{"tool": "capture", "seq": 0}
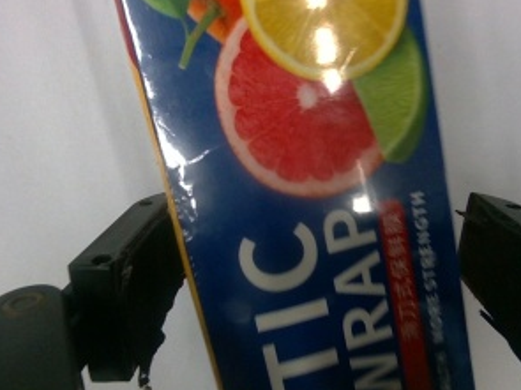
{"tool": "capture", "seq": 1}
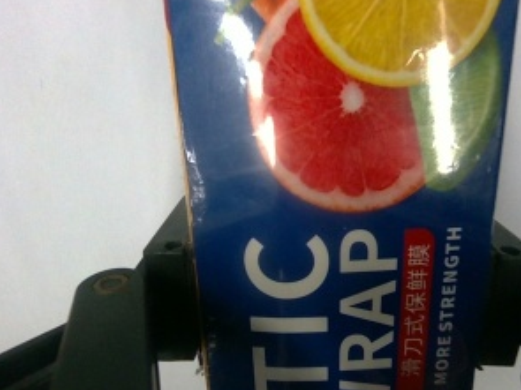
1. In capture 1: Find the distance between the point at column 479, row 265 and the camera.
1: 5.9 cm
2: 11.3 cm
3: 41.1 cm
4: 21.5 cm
1
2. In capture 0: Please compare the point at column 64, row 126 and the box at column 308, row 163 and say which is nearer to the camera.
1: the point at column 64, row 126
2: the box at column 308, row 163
2
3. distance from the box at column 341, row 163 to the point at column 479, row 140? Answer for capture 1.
2.0 cm
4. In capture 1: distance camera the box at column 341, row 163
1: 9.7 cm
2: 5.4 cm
2
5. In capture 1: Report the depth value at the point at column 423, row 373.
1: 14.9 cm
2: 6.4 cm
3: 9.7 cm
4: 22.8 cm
2
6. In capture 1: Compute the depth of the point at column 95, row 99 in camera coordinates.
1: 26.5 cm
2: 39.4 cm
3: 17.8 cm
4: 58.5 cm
3
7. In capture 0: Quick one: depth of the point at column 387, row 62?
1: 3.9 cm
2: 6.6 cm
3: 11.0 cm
2
